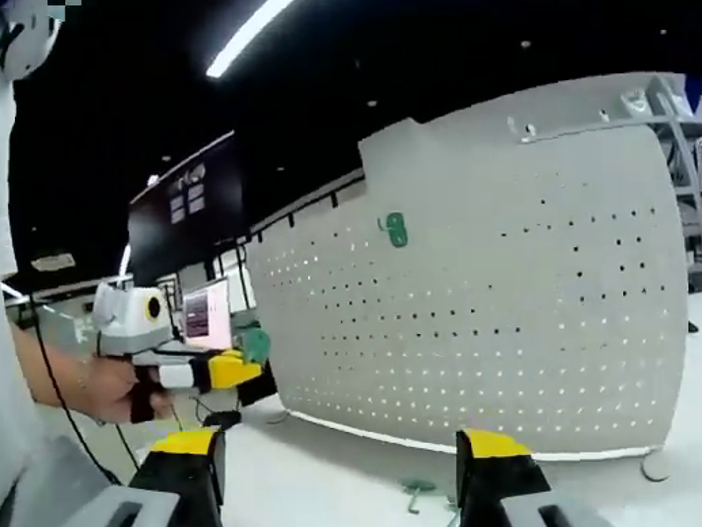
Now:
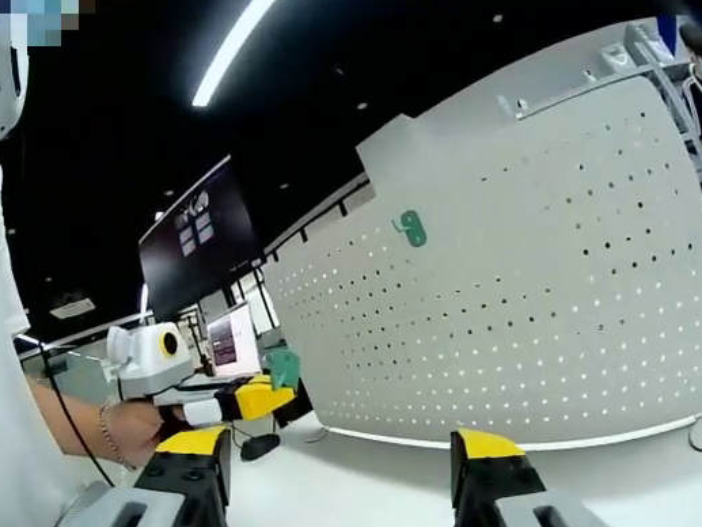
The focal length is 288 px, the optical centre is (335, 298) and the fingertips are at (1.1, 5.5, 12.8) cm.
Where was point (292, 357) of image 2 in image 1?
[265, 337]
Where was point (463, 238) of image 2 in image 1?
[444, 245]
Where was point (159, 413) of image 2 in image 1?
[135, 372]
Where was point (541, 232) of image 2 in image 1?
[519, 252]
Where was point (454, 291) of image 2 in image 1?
[428, 294]
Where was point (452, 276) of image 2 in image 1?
[429, 280]
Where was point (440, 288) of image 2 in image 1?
[416, 290]
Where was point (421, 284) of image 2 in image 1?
[398, 283]
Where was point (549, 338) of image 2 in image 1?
[511, 352]
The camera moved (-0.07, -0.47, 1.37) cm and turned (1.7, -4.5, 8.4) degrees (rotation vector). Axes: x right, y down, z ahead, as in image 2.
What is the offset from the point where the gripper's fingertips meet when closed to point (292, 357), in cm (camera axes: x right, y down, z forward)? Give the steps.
Match in image 1: (265, 337)
Lens distortion: small
Without the rotation = (265, 337) rotated by (-1.7, 4.5, -8.4) degrees = (295, 353)
Disparity in y = 353 - 357 = -4 px, too small to triangulate
Depth ~ 24.0 cm
Right of the camera = (x - centre x) * depth / focal length = (292 - 335) * 24.0 / 288 = -3.6 cm
Down from the camera = (y - centre y) * depth / focal length = (357 - 298) * 24.0 / 288 = 4.9 cm
From the fingertips = (right, down, depth) - fingertips = (-3.6, 4.9, 24.0) - (1.1, 5.5, 12.8) = (-4.7, -0.6, 11.2) cm
If I closed now, would that point be between the fingertips? no
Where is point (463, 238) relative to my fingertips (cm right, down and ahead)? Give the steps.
Match in image 1: (444, 245)
Lens distortion: small
Without the rotation = (444, 245) rotated by (-1.7, 4.5, -8.4) degrees = (461, 235)
Disparity in y = 235 - 238 = -3 px, too small to triangulate
Depth ~ 28.8 cm
Right of the camera ~ 14.0 cm
Down from the camera ~ -6.6 cm
From the fingertips = (right, down, depth) - fingertips = (14.0, -6.6, 28.8) - (1.1, 5.5, 12.8) = (12.9, -12.1, 16.0) cm
If I closed now, would that point be between the fingertips? no
